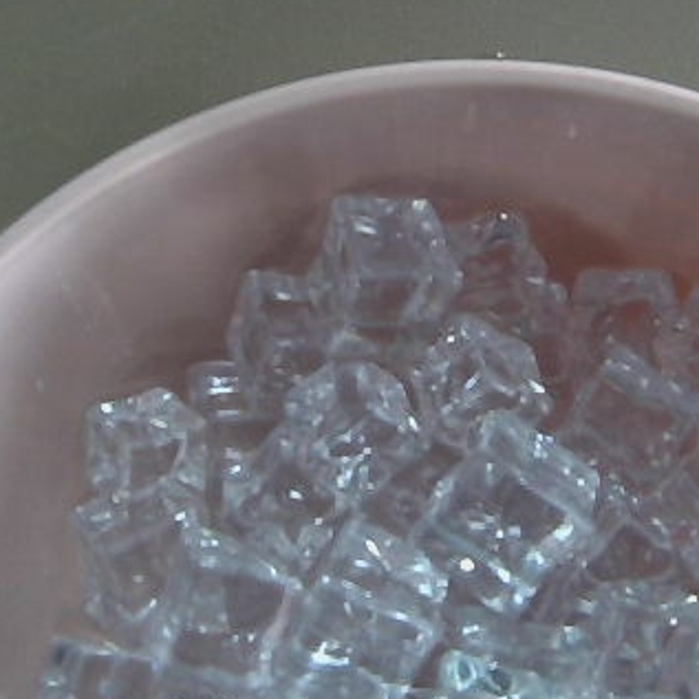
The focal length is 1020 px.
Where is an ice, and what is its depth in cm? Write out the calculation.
Pixel: (475, 371)
Edges: (419, 393), (533, 359)
Size in the image = sqrt((533 - 419)**2 + (393 - 359)**2) = 119 px
Physical size ~ 2.2 cm
Distance = focal length * physical size / size in the image = 1020 * 2.2 / 119 = 18.9 cm
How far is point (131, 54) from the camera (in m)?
0.247
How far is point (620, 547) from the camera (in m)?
0.185
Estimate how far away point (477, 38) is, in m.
0.240
